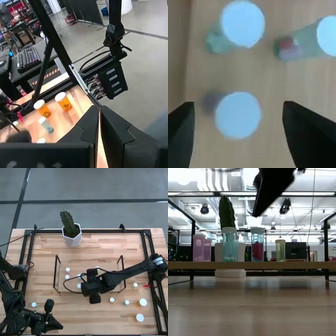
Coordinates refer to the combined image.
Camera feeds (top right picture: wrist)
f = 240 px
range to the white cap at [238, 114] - 13.1 cm
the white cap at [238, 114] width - 2.7 cm
